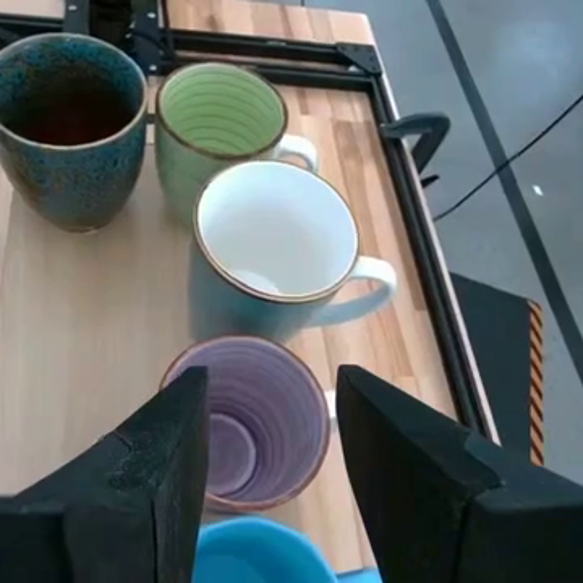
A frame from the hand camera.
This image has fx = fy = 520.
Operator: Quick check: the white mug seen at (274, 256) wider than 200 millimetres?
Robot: nope
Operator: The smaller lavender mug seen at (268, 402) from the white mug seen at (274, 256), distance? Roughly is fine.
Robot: Roughly 80 millimetres.
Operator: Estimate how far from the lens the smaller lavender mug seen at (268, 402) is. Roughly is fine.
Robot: Looks like 286 millimetres.
